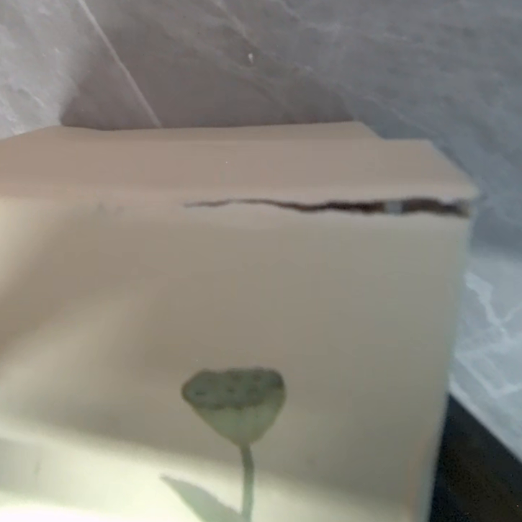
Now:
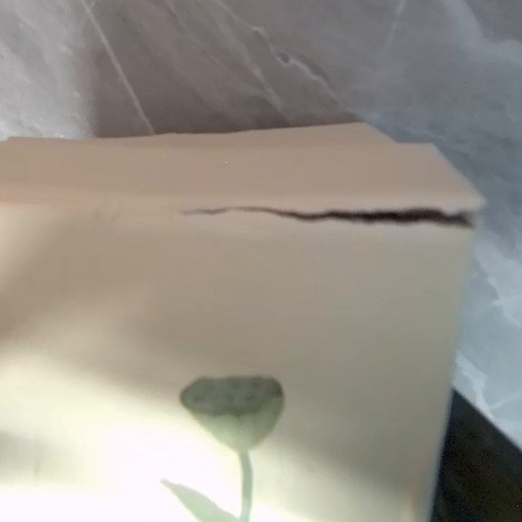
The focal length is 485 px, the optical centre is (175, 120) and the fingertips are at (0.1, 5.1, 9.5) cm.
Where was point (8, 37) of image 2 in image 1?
out of view
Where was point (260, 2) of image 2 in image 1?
out of view
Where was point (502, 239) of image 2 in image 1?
[480, 133]
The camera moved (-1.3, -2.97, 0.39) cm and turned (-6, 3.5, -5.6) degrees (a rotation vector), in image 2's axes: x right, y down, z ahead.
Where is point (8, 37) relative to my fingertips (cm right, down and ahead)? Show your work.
Same point in image 1: out of view, so can't triangulate
Estimated depth ≈ 12.9 cm
Right of the camera = (x − centre x) × depth ÷ focal length = (8 − 175) × 12.9 ÷ 485 = -4.4 cm
Down from the camera = (y − centre y) × depth ÷ focal length = (37 − 120) × 12.9 ÷ 485 = -2.2 cm
From the fingertips = (right, down, depth) − fingertips = (-4.4, -2.2, 12.9) − (0.1, 5.1, 9.5) = (-4.5, -7.3, 3.4) cm
Between the fingers? no
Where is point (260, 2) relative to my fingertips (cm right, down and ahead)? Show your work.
Same point in image 1: out of view, so can't triangulate
Estimated depth ≈ 11.5 cm
Right of the camera ≈ 2.0 cm
Down from the camera ≈ -2.6 cm
From the fingertips = (right, down, depth) − fingertips = (2.0, -2.6, 11.5) − (0.1, 5.1, 9.5) = (1.9, -7.7, 2.0) cm
Between the fingers? no
